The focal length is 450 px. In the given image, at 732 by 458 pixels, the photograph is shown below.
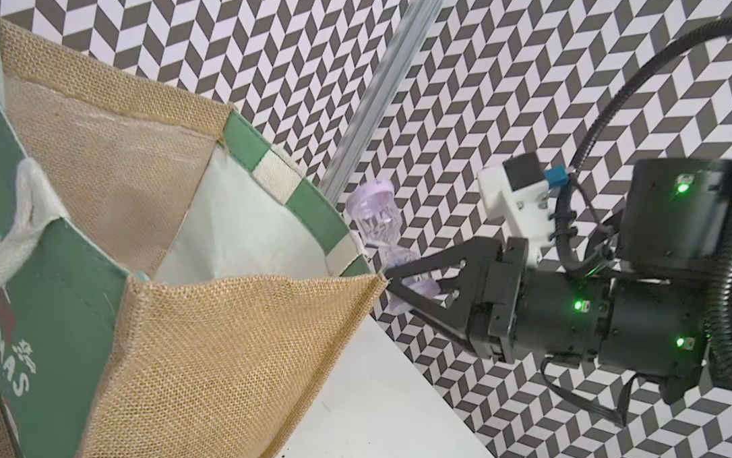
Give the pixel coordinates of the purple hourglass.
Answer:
(375, 210)

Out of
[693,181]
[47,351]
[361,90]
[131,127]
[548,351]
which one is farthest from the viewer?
[361,90]

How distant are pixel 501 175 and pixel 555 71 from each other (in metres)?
0.364

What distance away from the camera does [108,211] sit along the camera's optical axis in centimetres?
36.4

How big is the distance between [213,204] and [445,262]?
21.2 centimetres

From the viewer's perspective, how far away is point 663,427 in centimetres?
58.5

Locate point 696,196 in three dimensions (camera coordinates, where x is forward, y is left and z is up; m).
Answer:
(0.282, -0.178, 0.013)

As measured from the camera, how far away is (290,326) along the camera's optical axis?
24.1cm

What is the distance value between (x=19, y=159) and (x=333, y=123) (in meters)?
0.602

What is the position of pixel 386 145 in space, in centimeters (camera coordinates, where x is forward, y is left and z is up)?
(79.0, -2.9, 12.2)

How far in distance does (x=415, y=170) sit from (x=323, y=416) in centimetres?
41.0

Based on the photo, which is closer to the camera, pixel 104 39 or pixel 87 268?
pixel 87 268

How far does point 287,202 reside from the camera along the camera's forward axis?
0.385 m

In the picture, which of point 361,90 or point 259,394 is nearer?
point 259,394

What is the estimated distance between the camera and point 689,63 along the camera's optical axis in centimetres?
58.8

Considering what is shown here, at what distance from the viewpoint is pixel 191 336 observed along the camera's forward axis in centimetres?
19.0

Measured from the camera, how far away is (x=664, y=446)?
583mm

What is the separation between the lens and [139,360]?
6.91 inches
